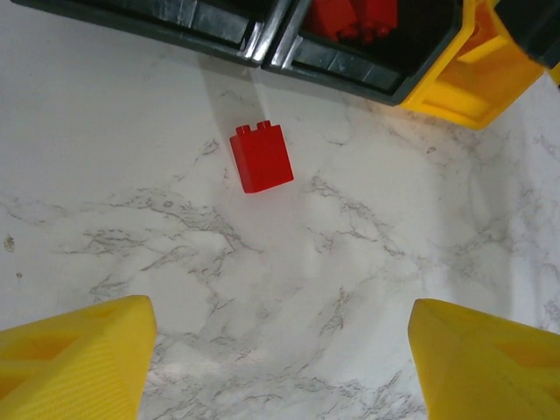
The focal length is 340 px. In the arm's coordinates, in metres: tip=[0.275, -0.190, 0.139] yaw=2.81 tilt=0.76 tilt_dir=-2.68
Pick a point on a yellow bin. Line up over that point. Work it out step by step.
Yellow bin: at (483, 72)
Spot straight below the gripper: (164, 256)
Gap right in the image: about 0.278 m
Gap up in the image: about 0.157 m
Image right, in the arm's axes = (cos(yaw), sin(yaw)) = (cos(2.81), sin(2.81)) = (-0.946, 0.326)
Image up, in the arm's axes = (-sin(yaw), cos(yaw)) = (-0.326, -0.946)
Move = gap right * image right + gap up * image up = 0.278 * (-0.946, 0.326) + 0.157 * (-0.326, -0.946) = (-0.314, -0.058) m
Goal = tip + move = (0.275, -0.190) + (-0.314, -0.058) = (-0.039, -0.248) m
Distance to move = sqrt((-0.314)^2 + (-0.058)^2) = 0.319 m
Lined up before moving (within 0.02 m)? 0.319 >= 0.02, so no
